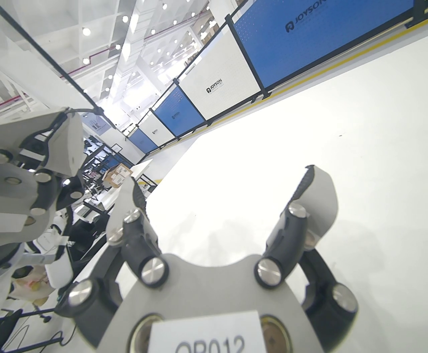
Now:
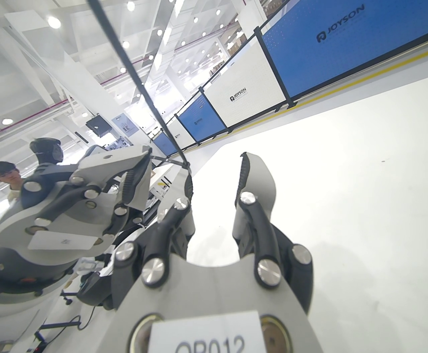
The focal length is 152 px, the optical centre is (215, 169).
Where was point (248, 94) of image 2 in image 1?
[224, 85]
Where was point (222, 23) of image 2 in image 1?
[193, 11]
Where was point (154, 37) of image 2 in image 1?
[119, 24]
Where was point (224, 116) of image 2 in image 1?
[202, 108]
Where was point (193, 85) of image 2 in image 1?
[168, 78]
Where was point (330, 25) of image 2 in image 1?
[297, 15]
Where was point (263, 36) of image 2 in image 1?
[235, 25]
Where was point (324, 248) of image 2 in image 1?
hidden
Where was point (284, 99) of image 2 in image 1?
[259, 89]
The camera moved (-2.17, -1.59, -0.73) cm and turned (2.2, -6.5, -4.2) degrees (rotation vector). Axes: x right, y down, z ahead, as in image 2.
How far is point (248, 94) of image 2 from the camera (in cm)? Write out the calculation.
Match in image 1: (224, 85)
Lens distortion: small
Corrected for the turn = (224, 85) rotated by (-2.2, 6.5, 4.2) degrees = (247, 93)
Shift in x = 247 - 248 = -1 px, too small to triangulate
Depth: about 240.8 cm
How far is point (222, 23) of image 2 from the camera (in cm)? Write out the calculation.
Match in image 1: (193, 11)
Lens distortion: small
Corrected for the turn = (193, 11) rotated by (-2.2, 6.5, 4.2) degrees = (222, 23)
Shift in x = 222 - 222 = 0 px, too small to triangulate
Depth: about 652.7 cm
